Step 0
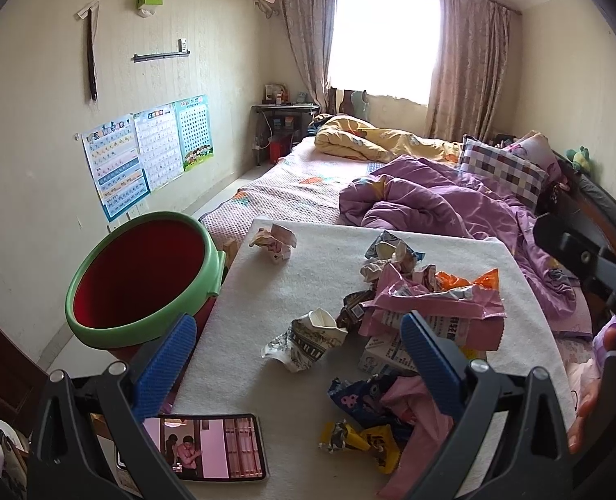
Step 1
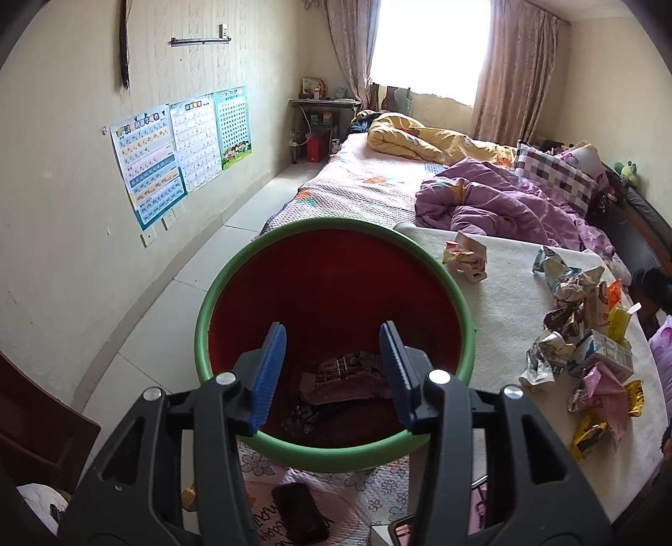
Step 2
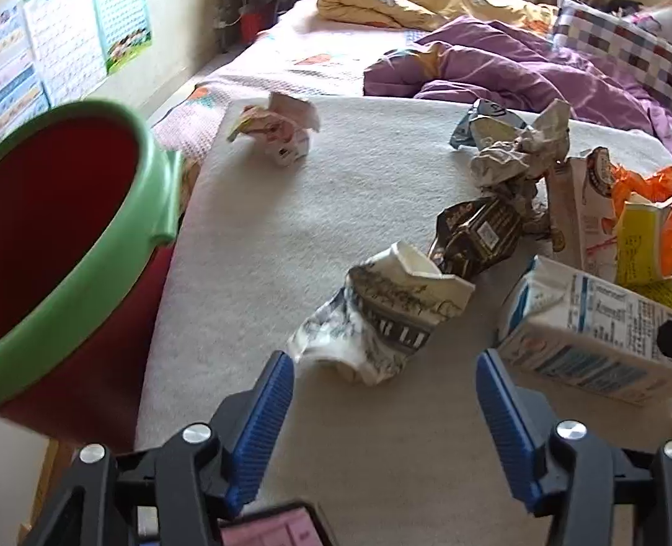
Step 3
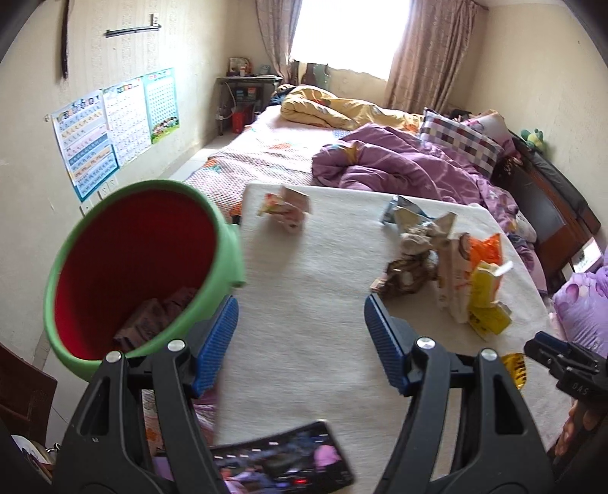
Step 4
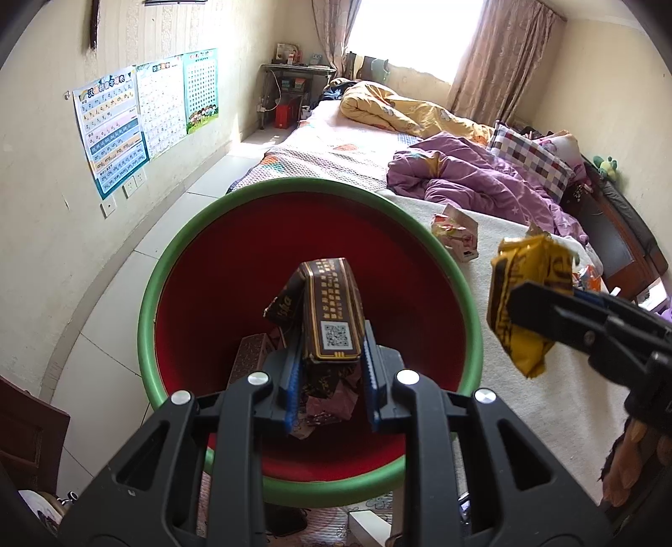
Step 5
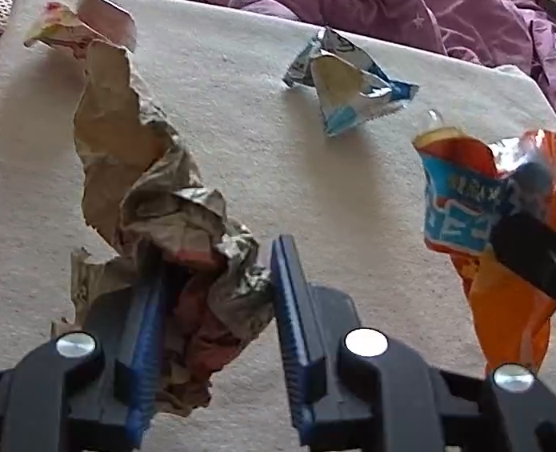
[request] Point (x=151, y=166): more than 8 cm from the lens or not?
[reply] yes
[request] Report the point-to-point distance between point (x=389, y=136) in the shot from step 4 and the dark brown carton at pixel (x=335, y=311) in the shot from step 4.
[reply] 161.1 cm
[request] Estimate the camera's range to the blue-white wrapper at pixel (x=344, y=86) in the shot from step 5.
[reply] 32.7 cm
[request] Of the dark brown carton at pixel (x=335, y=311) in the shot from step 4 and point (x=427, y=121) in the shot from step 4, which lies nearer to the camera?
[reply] the dark brown carton at pixel (x=335, y=311) in the shot from step 4
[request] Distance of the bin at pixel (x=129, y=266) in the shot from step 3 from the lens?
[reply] 28.5 cm
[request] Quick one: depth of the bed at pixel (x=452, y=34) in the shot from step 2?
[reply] 104.5 cm
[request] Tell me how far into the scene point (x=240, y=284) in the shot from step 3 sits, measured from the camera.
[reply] 20.1 cm
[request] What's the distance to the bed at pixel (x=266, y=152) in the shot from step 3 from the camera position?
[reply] 119.5 cm
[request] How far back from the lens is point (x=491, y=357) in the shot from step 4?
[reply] 20.8 cm
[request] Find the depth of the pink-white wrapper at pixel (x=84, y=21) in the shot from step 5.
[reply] 26.5 cm
